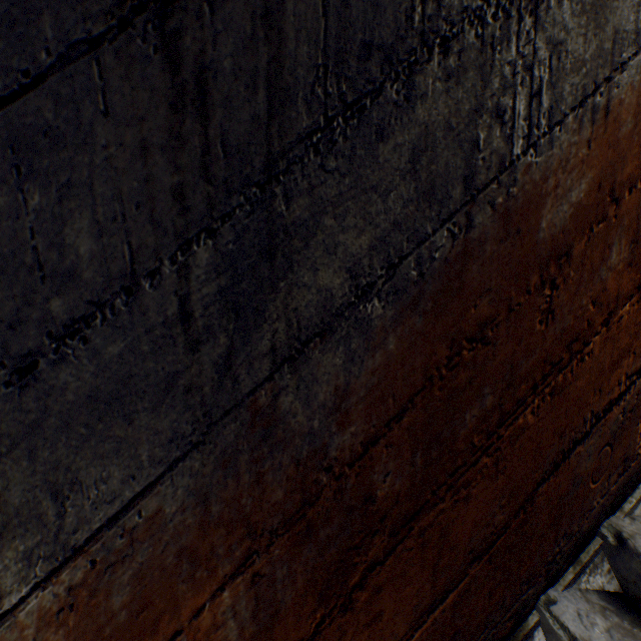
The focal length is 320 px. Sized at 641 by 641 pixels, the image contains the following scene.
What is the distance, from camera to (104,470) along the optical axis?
540 mm

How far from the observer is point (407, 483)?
0.75 meters

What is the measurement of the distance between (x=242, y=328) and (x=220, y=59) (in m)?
0.42

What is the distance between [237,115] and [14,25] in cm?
28

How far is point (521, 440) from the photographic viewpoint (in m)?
0.85

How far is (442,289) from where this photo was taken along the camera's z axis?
0.70m

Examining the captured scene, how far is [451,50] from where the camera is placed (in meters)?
0.61

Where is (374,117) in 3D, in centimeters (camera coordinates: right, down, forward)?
(10, -37, 59)

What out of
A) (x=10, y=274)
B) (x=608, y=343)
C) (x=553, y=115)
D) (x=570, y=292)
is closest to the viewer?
(x=10, y=274)

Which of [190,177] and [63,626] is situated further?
[63,626]

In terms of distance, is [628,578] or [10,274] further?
[628,578]

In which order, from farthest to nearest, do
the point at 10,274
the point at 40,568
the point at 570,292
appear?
the point at 570,292 → the point at 40,568 → the point at 10,274

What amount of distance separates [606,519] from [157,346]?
1441mm

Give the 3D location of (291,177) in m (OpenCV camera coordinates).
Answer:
(-0.05, -0.25, 0.56)

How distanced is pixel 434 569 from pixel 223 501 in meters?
0.60

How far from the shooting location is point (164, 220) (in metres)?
0.51

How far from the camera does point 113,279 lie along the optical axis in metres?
0.50

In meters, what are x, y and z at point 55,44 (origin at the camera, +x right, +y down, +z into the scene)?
(-0.34, -0.36, 0.42)

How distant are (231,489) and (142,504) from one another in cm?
15

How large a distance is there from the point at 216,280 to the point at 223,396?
208 mm

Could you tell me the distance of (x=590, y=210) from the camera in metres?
0.80

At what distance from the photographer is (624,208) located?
0.83 m
